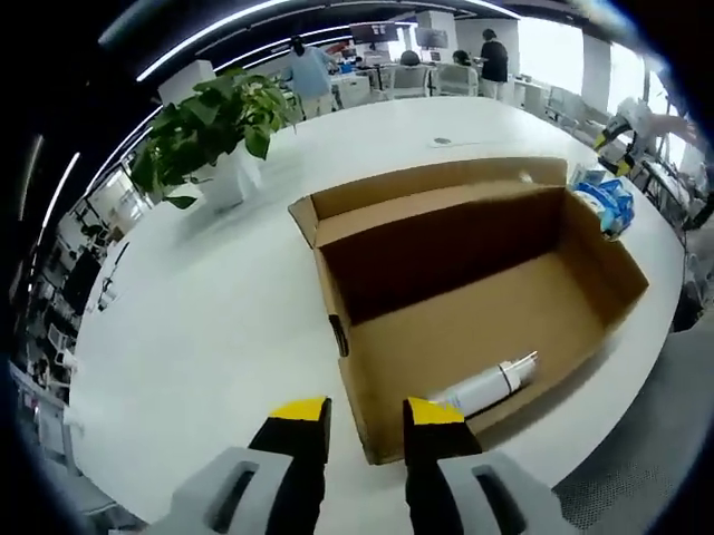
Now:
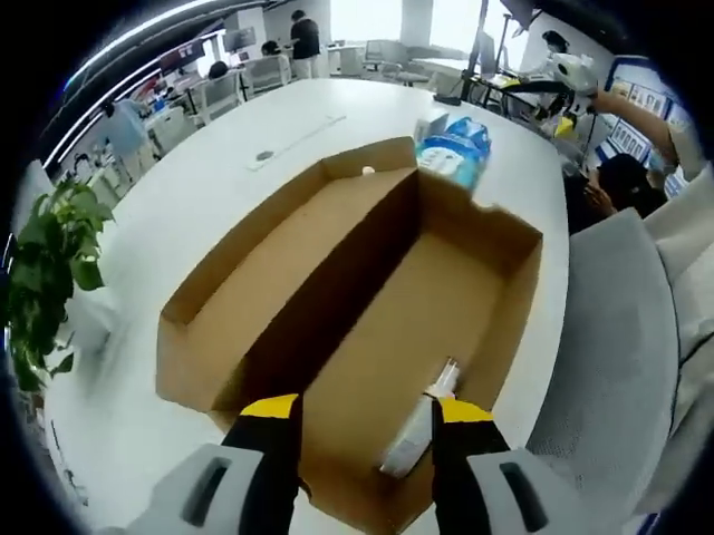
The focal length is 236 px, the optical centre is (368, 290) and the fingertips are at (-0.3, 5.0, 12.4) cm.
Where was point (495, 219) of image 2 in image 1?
[614, 248]
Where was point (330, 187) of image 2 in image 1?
[491, 180]
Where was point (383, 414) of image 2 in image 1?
[441, 370]
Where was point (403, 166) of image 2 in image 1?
[554, 183]
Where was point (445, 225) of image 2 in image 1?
[572, 251]
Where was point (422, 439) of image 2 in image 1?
[470, 404]
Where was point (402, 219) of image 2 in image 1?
[540, 228]
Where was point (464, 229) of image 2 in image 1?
[585, 256]
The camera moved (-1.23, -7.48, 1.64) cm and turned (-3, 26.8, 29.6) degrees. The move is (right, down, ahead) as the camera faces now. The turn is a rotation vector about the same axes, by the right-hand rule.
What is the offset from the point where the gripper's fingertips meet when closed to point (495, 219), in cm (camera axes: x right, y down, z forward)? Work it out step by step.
Same point in image 1: (614, 248)
Lens distortion: too large to triangulate
Estimated depth: about 20.9 cm
Right of the camera: about 13.1 cm
Down from the camera: about -7.4 cm
From the fingertips = (right, down, depth) - fingertips = (13.1, -7.4, 20.9) - (-0.3, 5.0, 12.4) = (13.4, -12.4, 8.5) cm
Between the fingers? no
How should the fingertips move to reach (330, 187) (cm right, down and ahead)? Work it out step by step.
Same point in image 1: (491, 180)
Lens distortion: too large to triangulate
Estimated depth: about 29.8 cm
Right of the camera: about -5.1 cm
Down from the camera: about -14.1 cm
From the fingertips = (right, down, depth) - fingertips = (-5.1, -14.1, 29.8) - (-0.3, 5.0, 12.4) = (-4.8, -19.1, 17.4) cm
Between the fingers? no
